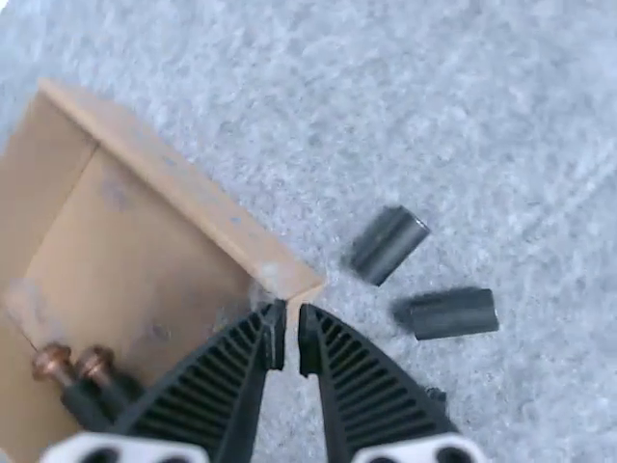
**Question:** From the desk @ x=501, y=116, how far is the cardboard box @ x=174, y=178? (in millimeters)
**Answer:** 151 millimeters

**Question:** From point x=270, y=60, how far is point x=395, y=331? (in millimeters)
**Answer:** 154 millimeters

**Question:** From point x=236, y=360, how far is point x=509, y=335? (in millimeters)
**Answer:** 136 millimeters

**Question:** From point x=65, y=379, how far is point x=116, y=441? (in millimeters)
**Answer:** 208 millimeters

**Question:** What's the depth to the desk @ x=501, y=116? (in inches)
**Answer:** 7.7 inches

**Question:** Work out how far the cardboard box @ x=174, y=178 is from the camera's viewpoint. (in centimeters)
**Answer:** 20.2 centimeters

